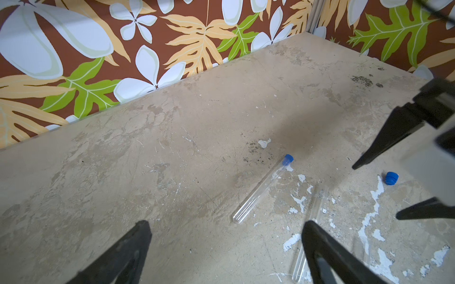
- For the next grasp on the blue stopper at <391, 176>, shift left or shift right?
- right
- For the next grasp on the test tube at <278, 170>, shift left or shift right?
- right
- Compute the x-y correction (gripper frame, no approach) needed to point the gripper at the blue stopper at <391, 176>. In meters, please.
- 0.294 m to the right, then 0.096 m down
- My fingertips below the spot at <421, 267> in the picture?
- no
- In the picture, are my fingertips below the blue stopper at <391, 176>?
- yes
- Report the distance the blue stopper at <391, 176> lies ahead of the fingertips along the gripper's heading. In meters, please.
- 0.164 m
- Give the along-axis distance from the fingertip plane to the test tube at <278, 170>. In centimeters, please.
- 19.0 cm
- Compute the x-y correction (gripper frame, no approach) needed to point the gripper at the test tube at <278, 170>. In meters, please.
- 0.102 m to the right, then 0.101 m down
